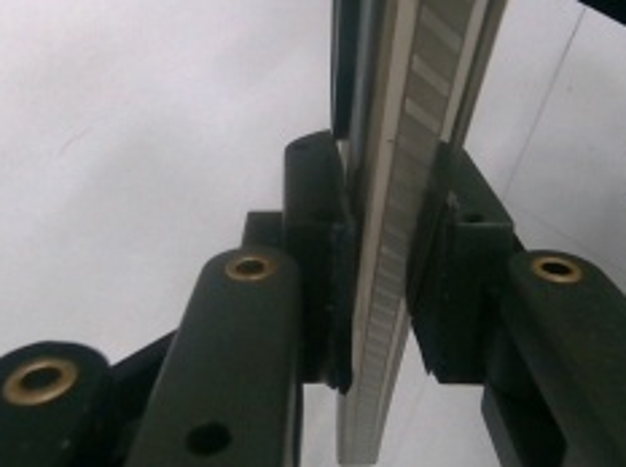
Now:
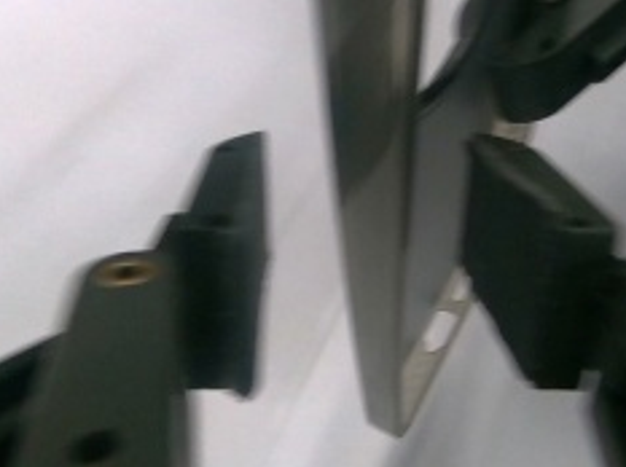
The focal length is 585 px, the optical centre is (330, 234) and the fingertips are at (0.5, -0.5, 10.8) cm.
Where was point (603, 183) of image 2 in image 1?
[587, 197]
